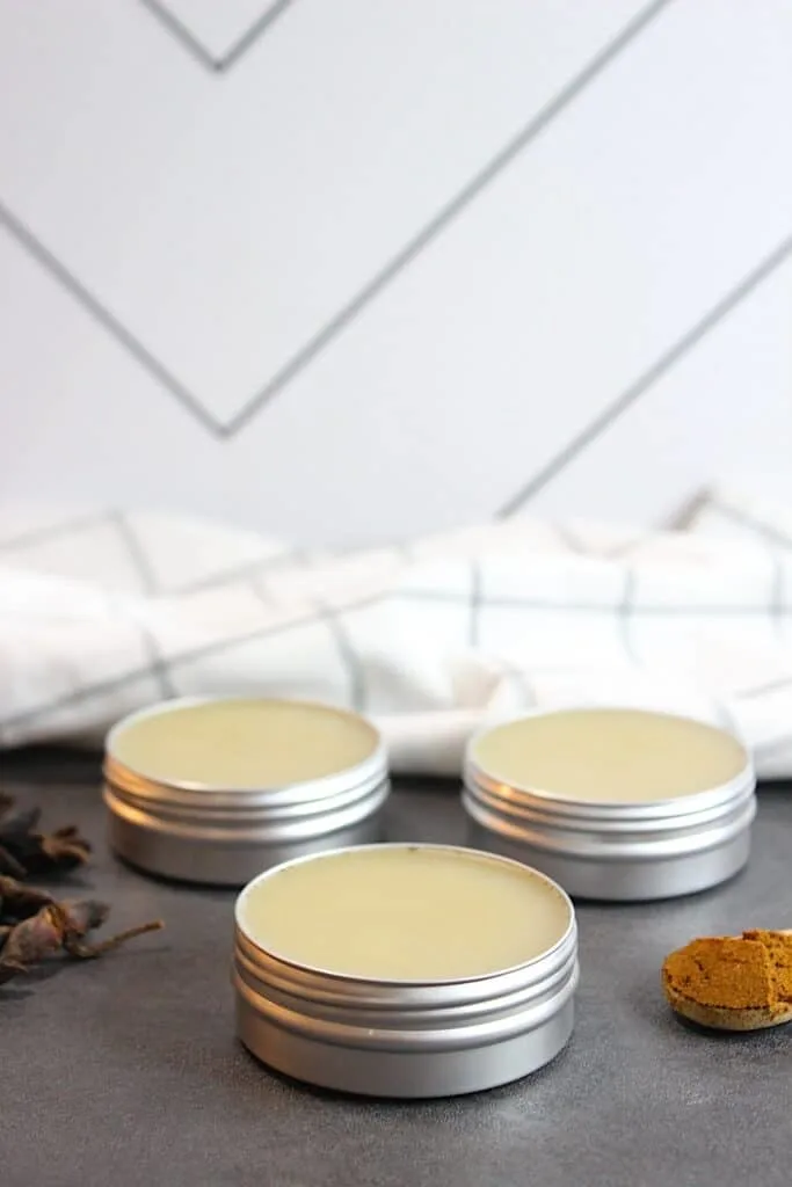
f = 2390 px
Query: From the camera's viewpoint, is the spot at <57, 777> closer in than the open tin of balm @ <405, 969>?
Result: Nope
Query: The metal tin @ <406, 1021> vs the spot at <97, 920>: is the first one farther from the camera?
Result: Nope
Query: In this picture, how far from the camera is the tin rim @ <407, 984>?
Result: 44.6 cm
Query: Which is farther from the spot the photo was taken from, the spot at <203, 750> or the pale yellow salve @ <404, 914>?
Result: The spot at <203, 750>
Query: How far apart, point to point, are the open tin of balm @ <405, 969> and the tin rim @ <407, 984>?
Result: 0.9 cm
Query: Estimate the distance from the camera to the spot at <216, 654>.
Result: 62.7 cm
Query: how far away is the pale yellow salve @ <404, 914> from the metal tin @ <406, 1021>
Result: 3.6 cm
